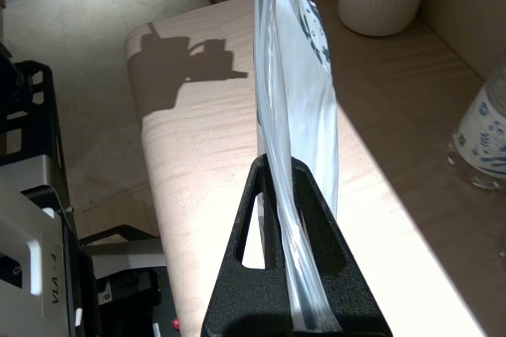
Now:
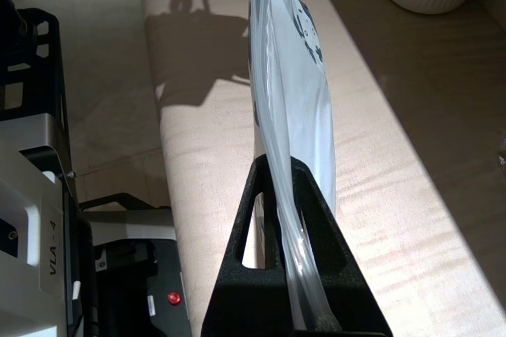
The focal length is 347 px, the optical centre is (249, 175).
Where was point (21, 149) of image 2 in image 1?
[22, 189]
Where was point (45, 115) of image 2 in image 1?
[43, 157]
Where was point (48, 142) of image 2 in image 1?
[46, 181]
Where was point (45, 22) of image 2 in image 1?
[40, 72]
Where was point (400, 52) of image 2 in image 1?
[357, 72]
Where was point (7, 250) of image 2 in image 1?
[12, 281]
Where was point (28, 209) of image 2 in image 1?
[30, 243]
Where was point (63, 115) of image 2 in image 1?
[60, 155]
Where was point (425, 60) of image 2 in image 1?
[380, 77]
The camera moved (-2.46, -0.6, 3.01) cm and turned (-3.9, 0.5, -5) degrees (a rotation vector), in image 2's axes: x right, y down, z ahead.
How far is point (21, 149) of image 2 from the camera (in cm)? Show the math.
Same point in image 1: (22, 189)
Lens distortion: small
Corrected for the turn = (22, 189) rotated by (3.9, -0.5, 5) degrees = (18, 145)
Shift in y = 145 - 149 = -4 px, too small to triangulate
Depth: about 41.3 cm
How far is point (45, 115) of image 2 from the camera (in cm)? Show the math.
Same point in image 1: (43, 157)
Lens distortion: small
Corrected for the turn = (43, 157) rotated by (3.9, -0.5, 5) degrees = (41, 115)
Shift in x = 41 - 45 = -4 px, too small to triangulate
Depth: about 43.8 cm
